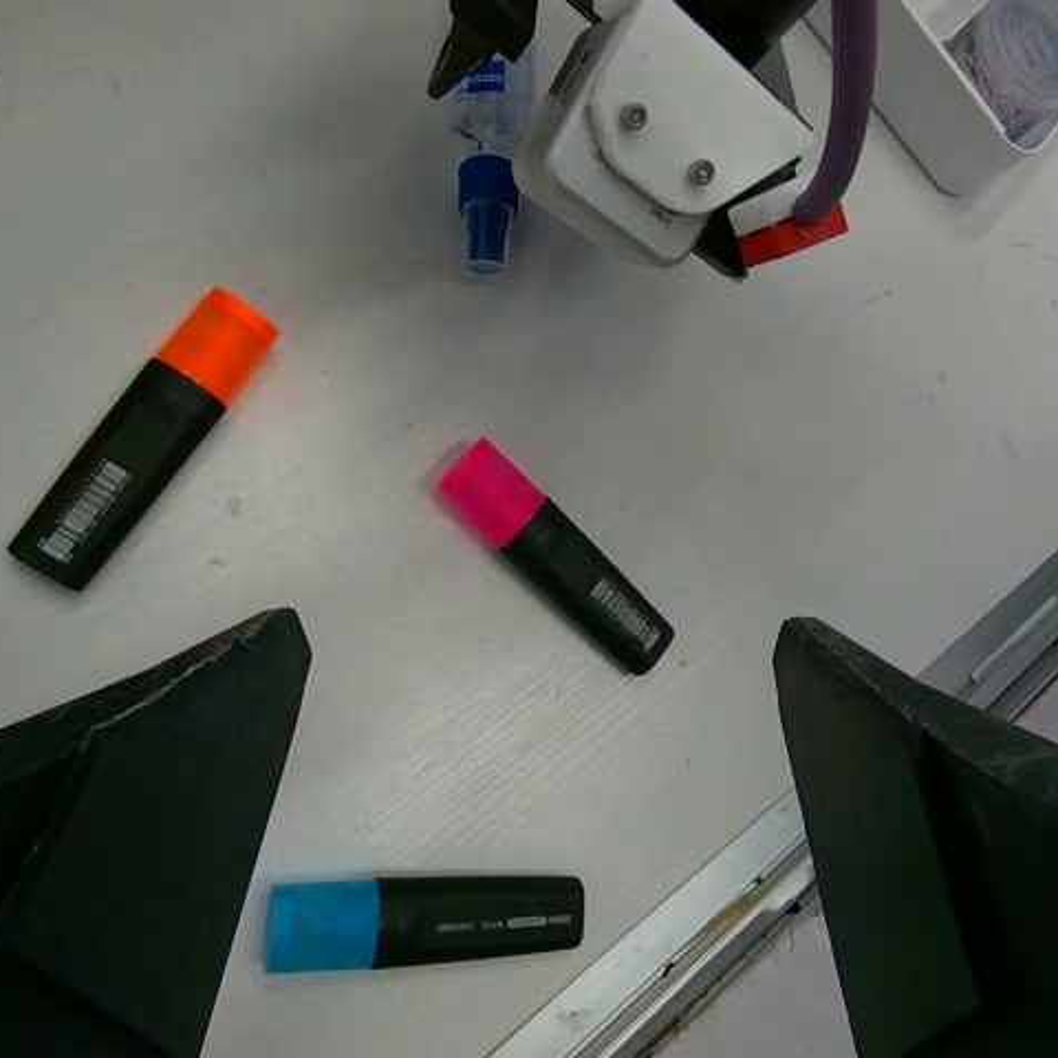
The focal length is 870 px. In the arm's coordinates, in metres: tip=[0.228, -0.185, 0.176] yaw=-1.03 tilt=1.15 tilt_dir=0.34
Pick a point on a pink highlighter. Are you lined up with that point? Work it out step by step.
Pink highlighter: pixel (492, 497)
Spot straight below the gripper: (365, 682)
Offset right in the image ≈ 0.037 m
Offset up in the image ≈ 0.064 m
Image right, in the arm's axes = (cos(yaw), sin(yaw)) = (cos(-1.03), sin(-1.03)) = (0.515, -0.857)
Image up, in the arm's axes = (-sin(yaw), cos(yaw)) = (0.857, 0.515)
Move = offset right × image right + offset up × image up = 0.037 × (0.515, -0.857) + 0.064 × (0.857, 0.515) = (0.074, 0.001) m
New position = tip + move = (0.228, -0.185) + (0.074, 0.001) = (0.302, -0.184) m
Length of the move = √(0.074² + 0.001²) = 0.074 m
Lined up (within 0.02 m)? 0.074 ≥ 0.02, so no
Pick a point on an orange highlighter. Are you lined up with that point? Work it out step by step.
Orange highlighter: pixel (190, 384)
Spot straight below the gripper: (365, 682)
Offset right in the image ≈ -0.063 m
Offset up in the image ≈ 0.089 m
Image right, in the arm's axes = (cos(yaw), sin(yaw)) = (cos(-1.03), sin(-1.03)) = (0.515, -0.857)
Image up, in the arm's axes = (-sin(yaw), cos(yaw)) = (0.857, 0.515)
Move = offset right × image right + offset up × image up = -0.063 × (0.515, -0.857) + 0.089 × (0.857, 0.515) = (0.044, 0.100) m
New position = tip + move = (0.228, -0.185) + (0.044, 0.100) = (0.272, -0.085) m
Length of the move = √(0.044² + 0.100²) = 0.109 m
Lined up (within 0.02 m)? 0.109 ≥ 0.02, so no
